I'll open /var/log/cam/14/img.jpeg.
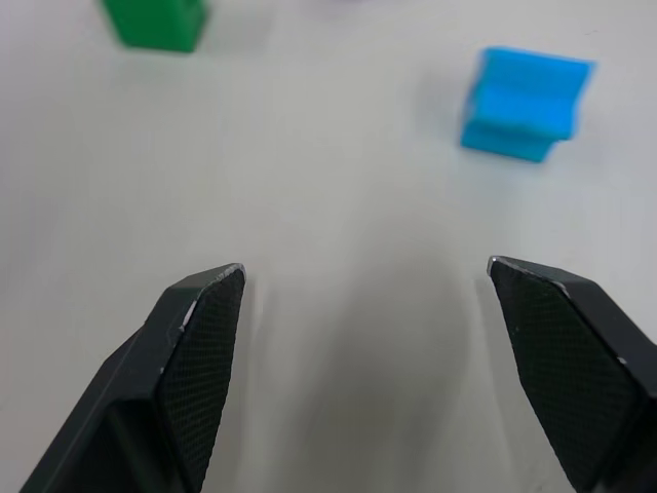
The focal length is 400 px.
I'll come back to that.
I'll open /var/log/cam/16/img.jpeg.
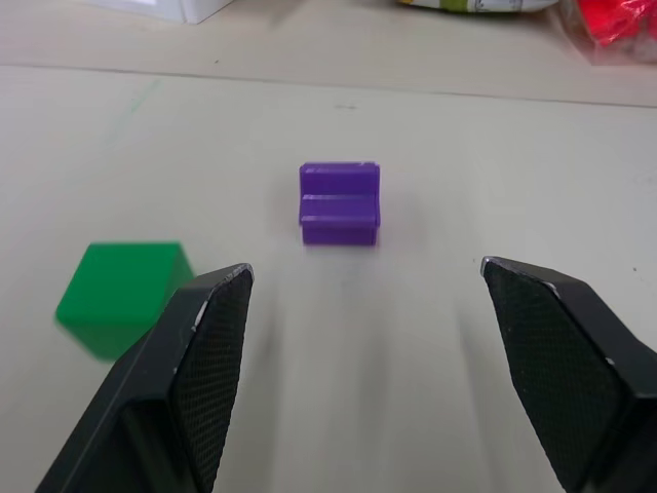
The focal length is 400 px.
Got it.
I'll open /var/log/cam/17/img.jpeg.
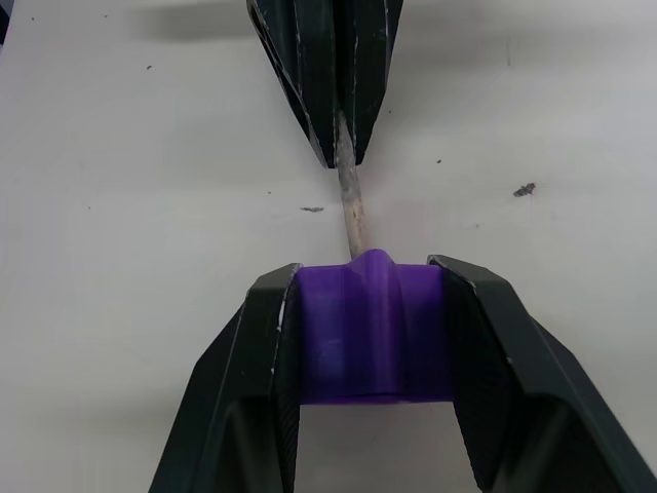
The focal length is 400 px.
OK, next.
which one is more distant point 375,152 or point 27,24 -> Point 27,24 is the farther one.
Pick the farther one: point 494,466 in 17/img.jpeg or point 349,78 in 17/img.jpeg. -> The farther one is point 349,78 in 17/img.jpeg.
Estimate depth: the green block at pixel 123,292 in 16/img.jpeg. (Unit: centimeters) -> Close to 10.7 cm.
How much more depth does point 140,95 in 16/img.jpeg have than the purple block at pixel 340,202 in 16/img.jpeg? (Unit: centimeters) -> Depth difference is 8.3 cm.
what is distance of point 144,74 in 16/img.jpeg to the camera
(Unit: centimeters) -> 25.2 cm from the camera.
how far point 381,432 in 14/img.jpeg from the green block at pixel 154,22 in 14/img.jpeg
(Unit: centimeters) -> I'd say 15.4 cm.
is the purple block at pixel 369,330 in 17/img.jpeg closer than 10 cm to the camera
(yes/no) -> yes
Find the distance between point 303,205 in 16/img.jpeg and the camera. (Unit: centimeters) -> Roughly 14.9 cm.
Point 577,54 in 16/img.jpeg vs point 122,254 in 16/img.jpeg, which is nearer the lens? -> Point 122,254 in 16/img.jpeg is closest.
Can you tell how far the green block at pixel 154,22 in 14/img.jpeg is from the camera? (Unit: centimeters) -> About 14.4 cm from the camera.
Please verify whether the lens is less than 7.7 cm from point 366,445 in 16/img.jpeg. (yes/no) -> no
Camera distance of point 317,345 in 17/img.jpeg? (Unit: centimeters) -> Point 317,345 in 17/img.jpeg sits about 7.9 cm away.
